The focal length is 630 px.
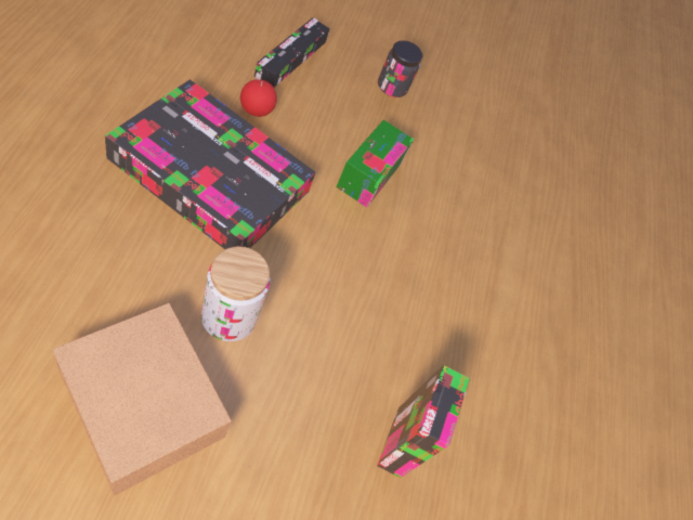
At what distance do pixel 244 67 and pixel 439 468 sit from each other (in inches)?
32.56

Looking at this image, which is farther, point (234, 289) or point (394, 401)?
point (394, 401)

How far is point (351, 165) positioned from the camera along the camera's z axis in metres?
1.079

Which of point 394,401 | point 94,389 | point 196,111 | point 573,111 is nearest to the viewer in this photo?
point 94,389

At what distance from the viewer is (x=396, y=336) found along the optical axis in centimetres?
101.4

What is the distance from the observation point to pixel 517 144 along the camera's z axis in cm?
133.3

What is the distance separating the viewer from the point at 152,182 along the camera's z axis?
3.297ft

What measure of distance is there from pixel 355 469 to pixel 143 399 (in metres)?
0.311

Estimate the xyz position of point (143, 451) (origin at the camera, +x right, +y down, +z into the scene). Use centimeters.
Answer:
(-24.3, 22.9, 75.2)

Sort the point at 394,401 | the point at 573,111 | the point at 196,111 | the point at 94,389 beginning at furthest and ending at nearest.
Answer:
the point at 573,111 → the point at 196,111 → the point at 394,401 → the point at 94,389

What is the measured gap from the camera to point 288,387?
0.921m

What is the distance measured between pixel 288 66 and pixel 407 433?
0.760 m

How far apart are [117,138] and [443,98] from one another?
27.14 inches

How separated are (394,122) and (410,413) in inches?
25.29

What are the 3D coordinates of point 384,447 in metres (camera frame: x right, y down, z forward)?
(0.055, 0.271, 0.900)

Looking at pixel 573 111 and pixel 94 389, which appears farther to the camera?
pixel 573 111

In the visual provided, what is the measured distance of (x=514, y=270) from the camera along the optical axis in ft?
3.779

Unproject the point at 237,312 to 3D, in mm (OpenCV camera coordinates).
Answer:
(-147, 71, 848)

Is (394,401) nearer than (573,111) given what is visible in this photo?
Yes

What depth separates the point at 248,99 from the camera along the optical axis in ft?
3.709

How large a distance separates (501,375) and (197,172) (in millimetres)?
595

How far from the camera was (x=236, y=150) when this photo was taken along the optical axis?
104.9 centimetres

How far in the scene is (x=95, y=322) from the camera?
89.6cm
